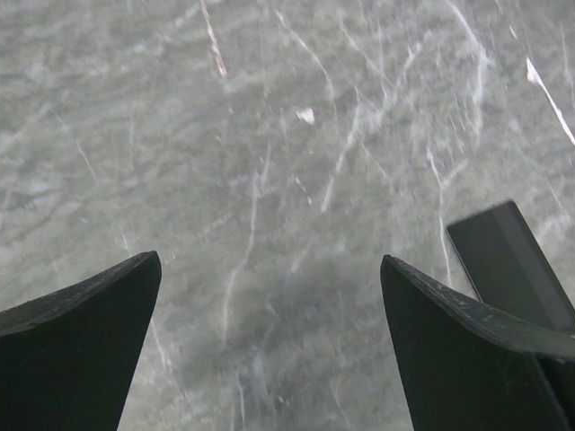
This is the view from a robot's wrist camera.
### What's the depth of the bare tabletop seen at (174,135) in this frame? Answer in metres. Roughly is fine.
The camera sees the bare tabletop seen at (174,135) at a depth of 0.26 m.

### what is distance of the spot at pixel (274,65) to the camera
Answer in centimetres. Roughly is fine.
The camera is separated from the spot at pixel (274,65) by 28 cm.

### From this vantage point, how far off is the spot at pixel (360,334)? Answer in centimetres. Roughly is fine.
In camera coordinates, the spot at pixel (360,334) has a depth of 23 cm.

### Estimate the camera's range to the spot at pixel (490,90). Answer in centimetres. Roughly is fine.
From the viewpoint of this photo, the spot at pixel (490,90) is 29 cm away.

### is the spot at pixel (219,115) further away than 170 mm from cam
yes

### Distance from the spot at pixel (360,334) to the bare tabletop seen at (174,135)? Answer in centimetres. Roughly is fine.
The bare tabletop seen at (174,135) and the spot at pixel (360,334) sit about 18 cm from each other.

